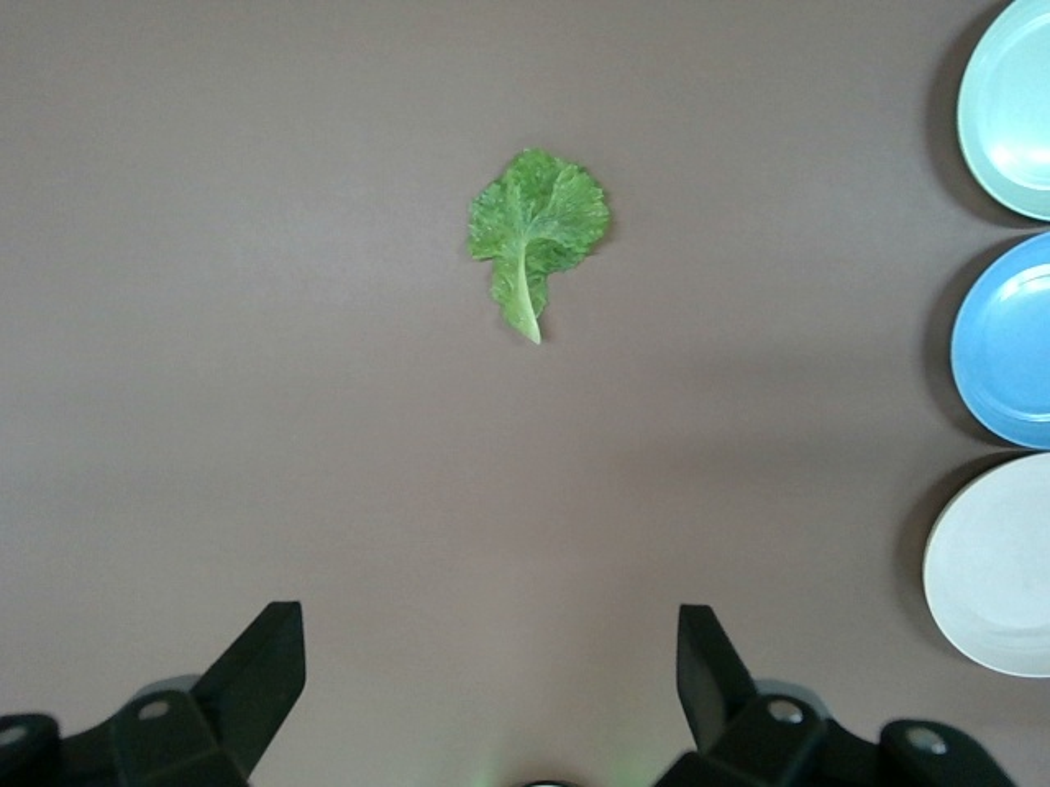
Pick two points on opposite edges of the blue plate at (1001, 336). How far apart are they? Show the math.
True span ≈ 16.4 cm
Edges: (1000, 256), (1000, 436)
Apparent span = 436 − 256 = 180 px
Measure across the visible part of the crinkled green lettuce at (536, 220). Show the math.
True span ≈ 13.7 cm
Edges: (492, 294), (570, 163)
Apparent span = √((570 − 492)² + (294 − 163)²) = 152 px
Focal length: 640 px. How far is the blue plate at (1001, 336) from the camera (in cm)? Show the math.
Depth = focal length × true span ÷ apparent span = 640 × 16.4 ÷ 180 = 58.3 cm
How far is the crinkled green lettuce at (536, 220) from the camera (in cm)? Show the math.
Depth = focal length × true span ÷ apparent span = 640 × 13.7 ÷ 152 = 57.7 cm
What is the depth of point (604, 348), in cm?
60.9
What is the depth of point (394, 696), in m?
0.689
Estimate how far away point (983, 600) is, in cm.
61.9
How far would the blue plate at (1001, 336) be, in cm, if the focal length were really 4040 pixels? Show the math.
Depth = focal length × true span ÷ apparent span = 4040 × 16.4 ÷ 180 = 368.1 cm
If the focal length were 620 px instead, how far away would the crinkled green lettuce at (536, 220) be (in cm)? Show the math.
Depth = focal length × true span ÷ apparent span = 620 × 13.7 ÷ 152 = 55.9 cm
